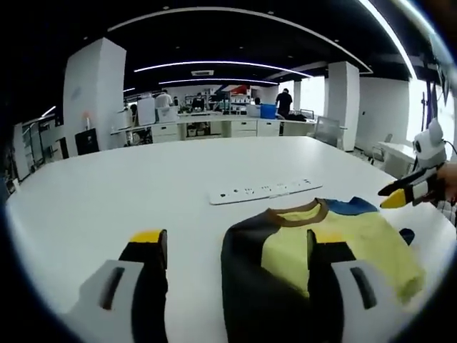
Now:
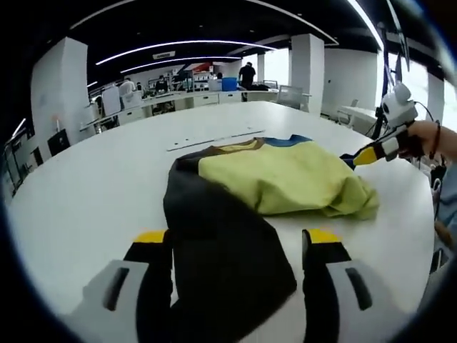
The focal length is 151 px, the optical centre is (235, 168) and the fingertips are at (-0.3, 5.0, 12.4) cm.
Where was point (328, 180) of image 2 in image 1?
[399, 279]
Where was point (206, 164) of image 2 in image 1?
[272, 250]
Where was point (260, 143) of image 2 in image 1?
[324, 209]
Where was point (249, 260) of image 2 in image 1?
out of view
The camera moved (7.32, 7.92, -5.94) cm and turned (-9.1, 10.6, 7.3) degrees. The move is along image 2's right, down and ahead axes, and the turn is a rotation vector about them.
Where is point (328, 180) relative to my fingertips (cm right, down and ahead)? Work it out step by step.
Match in image 1: (399, 279)
Lens distortion: too large to triangulate
Depth by eye ≈ 16.6 cm
Right of the camera ≈ 11.9 cm
Down from the camera ≈ 1.5 cm
Offset = (right, down, depth) - fingertips = (11.9, 1.5, 16.6) - (-0.3, 5.0, 12.4) = (12.2, -3.5, 4.2) cm
Between the fingers? no
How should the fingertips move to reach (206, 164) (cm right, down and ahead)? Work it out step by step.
Match in image 1: (272, 250)
Lens distortion: too large to triangulate
Depth by eye ≈ 23.7 cm
Right of the camera = (x - centre x) × depth / focal length = (206 - 235) × 23.7 / 151 = -4.6 cm
Down from the camera = (y - centre y) × depth / focal length = (164 - 168) × 23.7 / 151 = -0.6 cm
Offset = (right, down, depth) - fingertips = (-4.6, -0.6, 23.7) - (-0.3, 5.0, 12.4) = (-4.3, -5.6, 11.3) cm
Between the fingers? no
